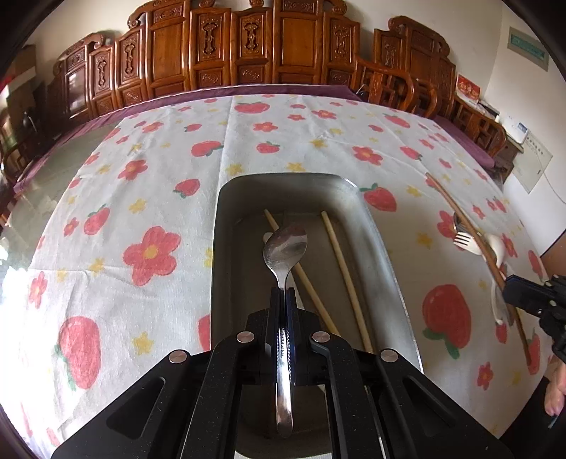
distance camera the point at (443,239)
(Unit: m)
0.229 metres.

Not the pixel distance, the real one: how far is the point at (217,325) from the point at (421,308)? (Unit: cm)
18.6 centimetres.

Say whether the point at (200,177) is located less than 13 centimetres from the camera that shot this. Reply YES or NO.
NO.

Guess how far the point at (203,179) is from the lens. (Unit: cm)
26.2 centimetres.

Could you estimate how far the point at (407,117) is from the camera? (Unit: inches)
19.9 inches.

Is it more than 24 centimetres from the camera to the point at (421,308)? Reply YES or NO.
NO.

